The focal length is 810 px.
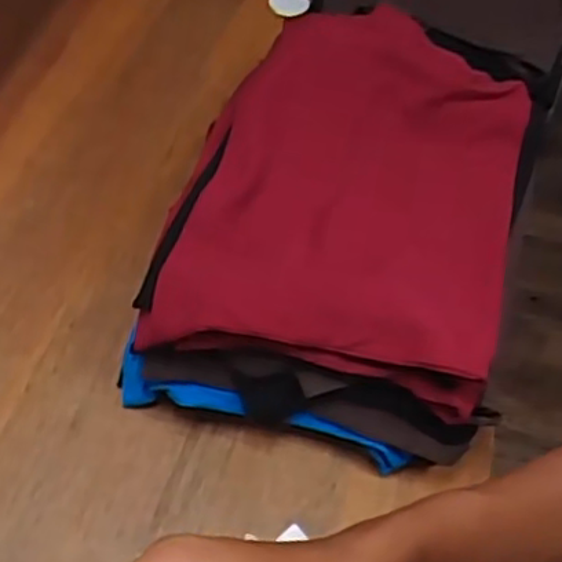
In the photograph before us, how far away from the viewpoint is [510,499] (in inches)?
15.48

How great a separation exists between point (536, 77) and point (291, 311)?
62.7 centimetres

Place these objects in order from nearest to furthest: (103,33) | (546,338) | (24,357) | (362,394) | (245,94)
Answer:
(362,394) < (24,357) < (245,94) < (103,33) < (546,338)

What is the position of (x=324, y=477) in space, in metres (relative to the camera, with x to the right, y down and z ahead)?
(0.043, 0.195, 0.786)

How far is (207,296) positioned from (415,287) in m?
0.210

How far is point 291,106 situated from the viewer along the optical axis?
92.9 cm

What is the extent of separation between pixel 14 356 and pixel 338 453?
0.359m

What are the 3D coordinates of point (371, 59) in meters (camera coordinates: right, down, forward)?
(0.105, -0.255, 0.968)

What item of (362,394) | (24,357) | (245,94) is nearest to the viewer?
(362,394)

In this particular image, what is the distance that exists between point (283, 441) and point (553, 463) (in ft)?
1.335

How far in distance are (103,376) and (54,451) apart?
0.298 ft

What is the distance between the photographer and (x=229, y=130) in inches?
35.76

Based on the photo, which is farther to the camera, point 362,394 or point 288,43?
point 288,43

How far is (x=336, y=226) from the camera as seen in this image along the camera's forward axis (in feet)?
2.767

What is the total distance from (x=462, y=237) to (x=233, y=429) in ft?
1.059

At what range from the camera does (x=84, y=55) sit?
1122 mm

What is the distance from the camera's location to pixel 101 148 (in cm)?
109.9

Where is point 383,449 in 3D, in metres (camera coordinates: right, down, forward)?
(0.099, 0.163, 0.767)

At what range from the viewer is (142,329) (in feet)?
2.495

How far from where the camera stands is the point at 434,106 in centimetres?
98.1

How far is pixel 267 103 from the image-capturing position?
930 mm

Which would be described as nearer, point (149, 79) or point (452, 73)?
point (452, 73)

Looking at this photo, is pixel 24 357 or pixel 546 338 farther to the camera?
pixel 546 338
